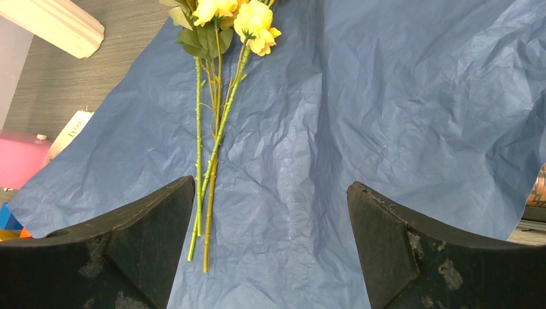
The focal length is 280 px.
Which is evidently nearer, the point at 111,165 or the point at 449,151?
the point at 449,151

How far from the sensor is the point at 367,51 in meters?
0.24

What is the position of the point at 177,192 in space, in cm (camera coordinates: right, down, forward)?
(-4.4, 1.7, 12.7)

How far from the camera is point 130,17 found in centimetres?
51.4

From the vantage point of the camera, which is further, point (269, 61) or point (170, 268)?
point (269, 61)

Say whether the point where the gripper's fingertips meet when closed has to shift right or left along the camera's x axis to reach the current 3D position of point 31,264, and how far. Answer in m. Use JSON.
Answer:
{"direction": "left", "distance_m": 0.042}

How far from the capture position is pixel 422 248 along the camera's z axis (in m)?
0.08

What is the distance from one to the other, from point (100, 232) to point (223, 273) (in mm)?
286

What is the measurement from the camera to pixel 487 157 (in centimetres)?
17.8

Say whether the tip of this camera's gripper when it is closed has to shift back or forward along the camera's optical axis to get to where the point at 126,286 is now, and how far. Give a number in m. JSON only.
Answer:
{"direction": "back", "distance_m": 0.065}

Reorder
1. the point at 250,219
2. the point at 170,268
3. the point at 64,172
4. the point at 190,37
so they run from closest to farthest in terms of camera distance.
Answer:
the point at 170,268 → the point at 250,219 → the point at 190,37 → the point at 64,172

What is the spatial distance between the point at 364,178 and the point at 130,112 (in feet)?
1.26

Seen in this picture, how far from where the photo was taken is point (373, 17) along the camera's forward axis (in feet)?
0.79

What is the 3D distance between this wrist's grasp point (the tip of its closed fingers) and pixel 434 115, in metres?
0.14

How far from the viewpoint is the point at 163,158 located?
0.40 m

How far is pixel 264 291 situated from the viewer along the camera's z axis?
312mm

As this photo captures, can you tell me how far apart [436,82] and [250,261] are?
0.860 ft

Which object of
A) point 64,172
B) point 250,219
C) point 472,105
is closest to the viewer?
point 472,105

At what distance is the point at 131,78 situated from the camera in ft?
1.54

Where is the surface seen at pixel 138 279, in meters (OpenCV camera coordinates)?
(-0.045, 0.041, 0.092)

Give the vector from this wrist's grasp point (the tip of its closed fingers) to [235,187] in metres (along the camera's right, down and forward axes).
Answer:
(-0.046, 0.023, 0.206)

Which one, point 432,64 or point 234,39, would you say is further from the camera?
point 234,39

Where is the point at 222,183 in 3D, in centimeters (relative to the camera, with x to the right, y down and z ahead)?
(-6.8, 3.7, 36.4)

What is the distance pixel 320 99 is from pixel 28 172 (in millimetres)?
488

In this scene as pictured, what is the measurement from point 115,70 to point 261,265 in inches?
16.71

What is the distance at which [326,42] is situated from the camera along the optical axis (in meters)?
0.28

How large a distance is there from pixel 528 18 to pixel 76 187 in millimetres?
537
